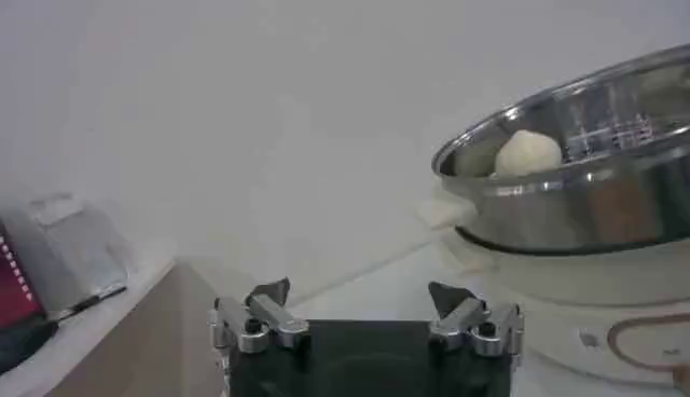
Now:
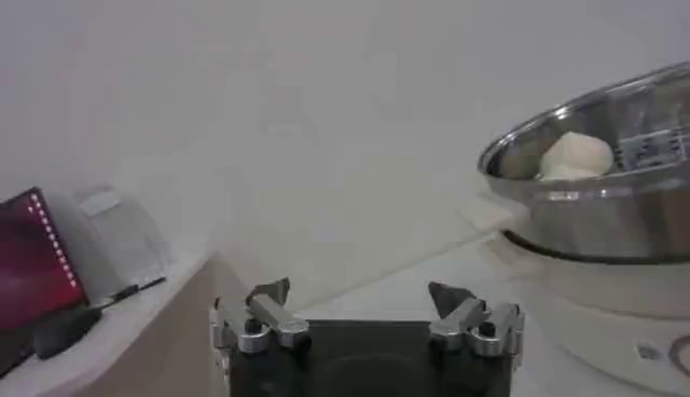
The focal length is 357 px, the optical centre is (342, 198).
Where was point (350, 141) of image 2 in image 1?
[316, 144]
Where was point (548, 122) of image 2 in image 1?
[500, 122]
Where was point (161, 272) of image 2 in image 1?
[124, 281]
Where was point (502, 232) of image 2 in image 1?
[457, 228]
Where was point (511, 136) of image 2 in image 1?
[466, 136]
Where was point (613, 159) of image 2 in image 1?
[562, 156]
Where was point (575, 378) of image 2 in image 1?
[528, 369]
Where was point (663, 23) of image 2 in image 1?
[607, 28]
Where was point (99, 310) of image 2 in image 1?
[57, 322]
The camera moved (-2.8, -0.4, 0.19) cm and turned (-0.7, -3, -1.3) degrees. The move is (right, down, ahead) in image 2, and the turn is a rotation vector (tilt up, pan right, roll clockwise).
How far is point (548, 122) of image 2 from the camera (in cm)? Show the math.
Match in image 1: (500, 122)
Lens distortion: small
With the camera's turn undone = (500, 122) rotated by (0.7, 3, 1.3) degrees = (525, 119)
Disparity in x = 525 - 548 = -23 px
Pixels from centre = 525 - 342 = 183 px
Depth = (focal length * move right - pixels from centre * move ahead) / disparity = (357 * (-2.8) - 183 * 0.19) / (-23) = (-999.6 - 34.77) / (-23) = -1034.37 / (-23) = 45.0 cm
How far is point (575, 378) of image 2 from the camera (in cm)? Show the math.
Match in image 1: (528, 369)
Lens distortion: small
With the camera's turn undone = (528, 369) rotated by (0.7, 3, 1.3) degrees = (547, 373)
Disparity in x = 547 - 575 = -28 px
Pixels from centre = 547 - 342 = 205 px
Depth = (focal length * move right - pixels from centre * move ahead) / disparity = (357 * (-2.8) - 205 * 0.19) / (-28) = (-999.6 - 38.95) / (-28) = -1038.55 / (-28) = 37.1 cm
